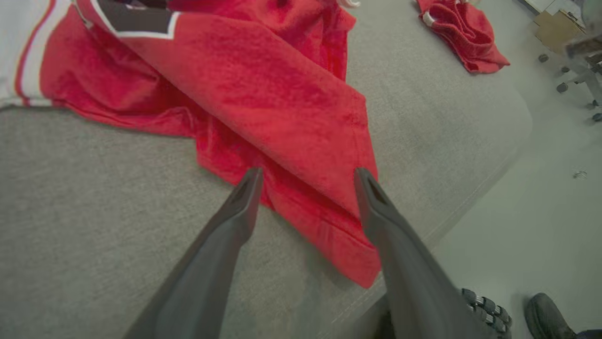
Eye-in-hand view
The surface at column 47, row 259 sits 11.1 cm from the camera.
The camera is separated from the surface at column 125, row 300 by 11.7 cm.
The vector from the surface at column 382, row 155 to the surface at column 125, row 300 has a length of 22.1 cm.
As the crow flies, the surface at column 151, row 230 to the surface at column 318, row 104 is 13.4 cm.
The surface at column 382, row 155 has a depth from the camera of 22.7 cm.
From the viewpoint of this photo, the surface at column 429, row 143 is 26.4 cm away.
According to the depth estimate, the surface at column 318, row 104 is 16.4 cm from the camera.
